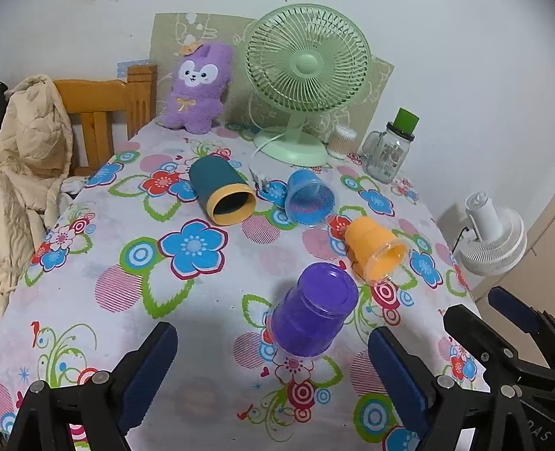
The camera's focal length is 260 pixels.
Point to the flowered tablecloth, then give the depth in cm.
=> (202, 305), 24.4 cm
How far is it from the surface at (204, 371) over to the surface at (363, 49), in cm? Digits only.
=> 49.7
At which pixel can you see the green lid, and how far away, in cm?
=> (406, 121), 49.0 cm
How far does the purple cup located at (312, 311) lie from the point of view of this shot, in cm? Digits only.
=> 18.9
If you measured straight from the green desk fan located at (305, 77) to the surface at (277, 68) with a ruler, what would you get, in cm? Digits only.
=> 4.9
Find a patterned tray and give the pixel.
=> no patterned tray in this image
